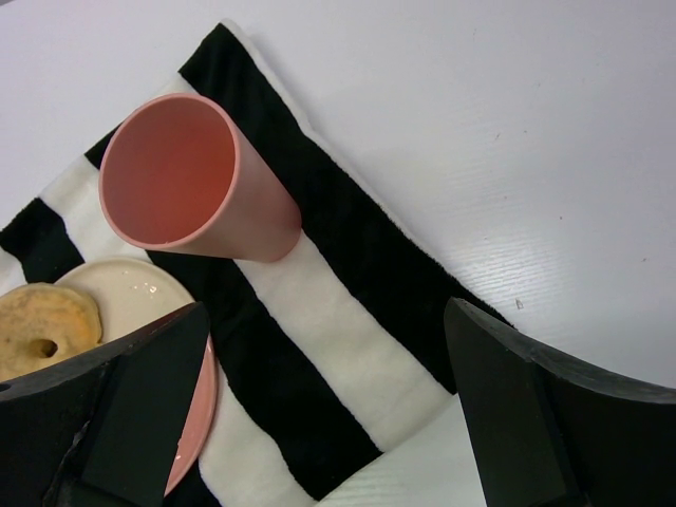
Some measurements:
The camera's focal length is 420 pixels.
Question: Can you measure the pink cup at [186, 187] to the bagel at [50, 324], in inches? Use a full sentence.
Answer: A straight line from the pink cup at [186, 187] to the bagel at [50, 324] would be 6.9 inches long.

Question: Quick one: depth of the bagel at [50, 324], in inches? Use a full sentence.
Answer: The depth of the bagel at [50, 324] is 13.1 inches.

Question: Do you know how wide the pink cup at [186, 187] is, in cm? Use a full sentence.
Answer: A grasp on the pink cup at [186, 187] requires a jaw opening of about 10.3 centimetres.

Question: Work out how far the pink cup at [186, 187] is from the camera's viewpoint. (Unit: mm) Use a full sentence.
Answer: The distance between the lens and the pink cup at [186, 187] is 279 millimetres.

